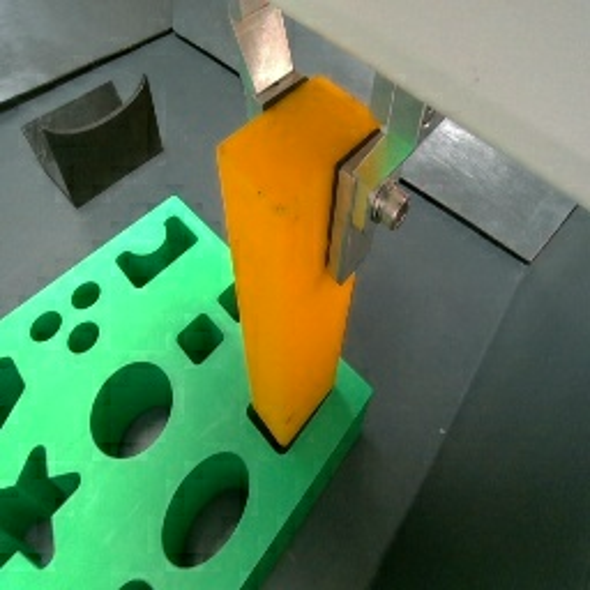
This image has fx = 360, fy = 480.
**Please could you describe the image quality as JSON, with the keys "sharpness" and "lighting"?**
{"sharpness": "slightly soft", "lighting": "fairly even indoor light"}

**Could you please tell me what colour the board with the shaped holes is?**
The board with the shaped holes is green.

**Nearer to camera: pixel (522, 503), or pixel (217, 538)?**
pixel (522, 503)

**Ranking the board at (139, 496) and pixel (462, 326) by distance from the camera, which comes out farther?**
pixel (462, 326)

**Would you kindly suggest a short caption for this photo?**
Robot gripper fitting a block into a shape board

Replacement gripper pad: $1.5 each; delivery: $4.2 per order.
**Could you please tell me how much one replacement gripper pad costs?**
One replacement gripper pad costs $1.5.

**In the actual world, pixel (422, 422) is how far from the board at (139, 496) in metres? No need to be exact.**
approx. 0.21 metres

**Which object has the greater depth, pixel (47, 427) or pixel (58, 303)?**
pixel (58, 303)

